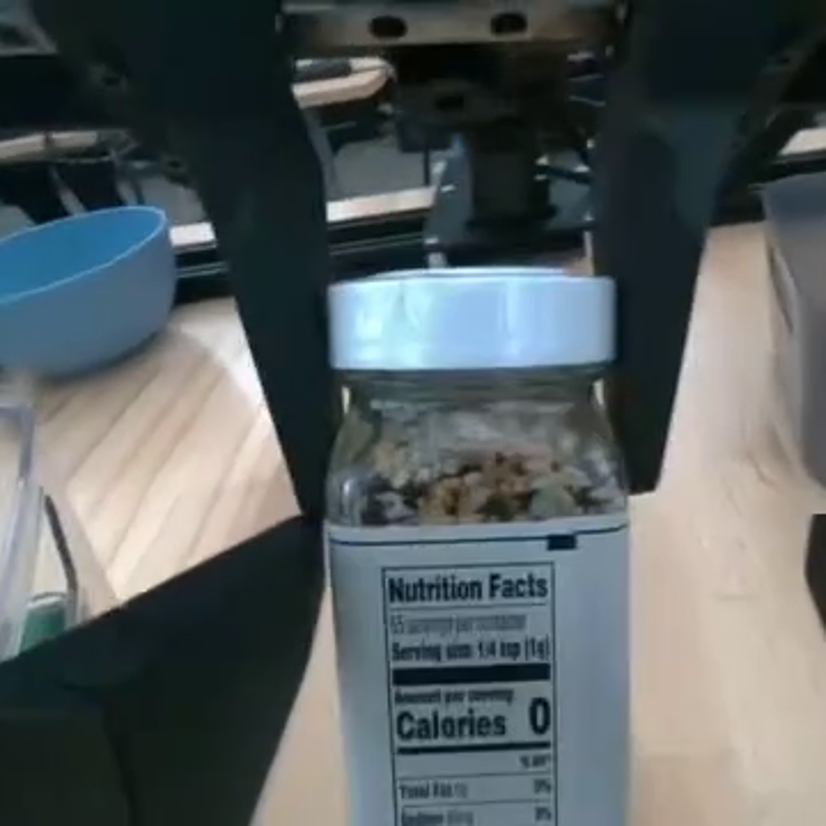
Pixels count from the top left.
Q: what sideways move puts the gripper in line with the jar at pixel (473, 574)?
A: Should be 0.5 in to the left.
